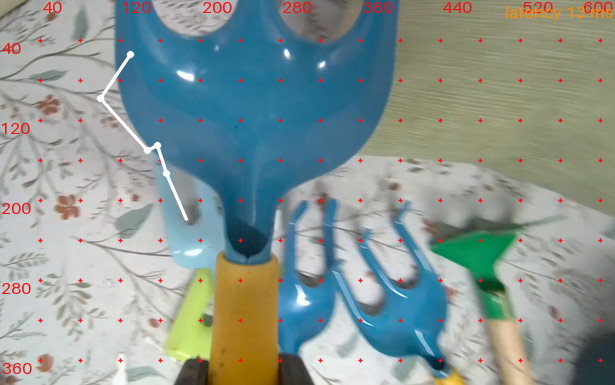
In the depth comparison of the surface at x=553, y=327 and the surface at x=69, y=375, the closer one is the surface at x=69, y=375.
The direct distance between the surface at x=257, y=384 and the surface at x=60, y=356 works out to 20.5 centimeters.
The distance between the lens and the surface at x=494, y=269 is 26.0 centimeters.
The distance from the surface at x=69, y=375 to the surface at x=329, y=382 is 18.2 centimeters.
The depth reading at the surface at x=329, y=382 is 22.6 centimeters.
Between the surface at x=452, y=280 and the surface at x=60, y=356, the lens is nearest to the surface at x=60, y=356.
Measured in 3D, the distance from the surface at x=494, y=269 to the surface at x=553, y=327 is 6.0 centimeters.
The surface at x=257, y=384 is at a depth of 7.2 centimeters.
